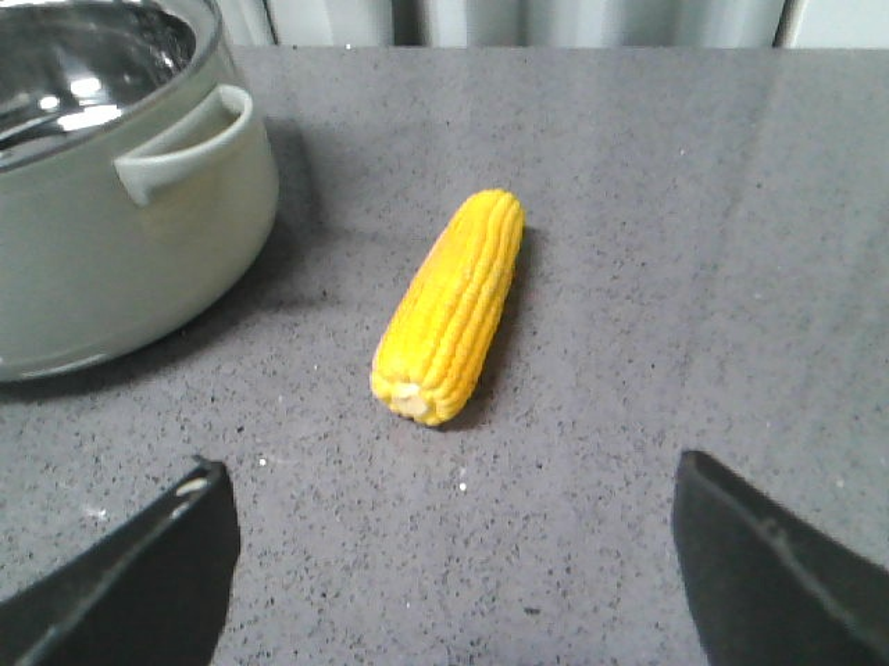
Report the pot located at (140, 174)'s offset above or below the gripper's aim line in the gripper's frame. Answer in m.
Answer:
Move the gripper 0.026 m up.
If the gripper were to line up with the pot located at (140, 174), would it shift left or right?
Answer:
It's left for the pot located at (140, 174).
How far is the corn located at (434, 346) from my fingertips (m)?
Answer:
Approximately 0.194 m.
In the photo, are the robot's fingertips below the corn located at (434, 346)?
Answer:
Yes.
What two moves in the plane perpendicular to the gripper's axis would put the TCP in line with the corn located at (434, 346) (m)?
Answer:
It's 0.005 m left and 0.050 m down.
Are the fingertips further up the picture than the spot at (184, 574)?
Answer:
Yes.
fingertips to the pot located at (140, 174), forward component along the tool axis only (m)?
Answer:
0.201 m forward.
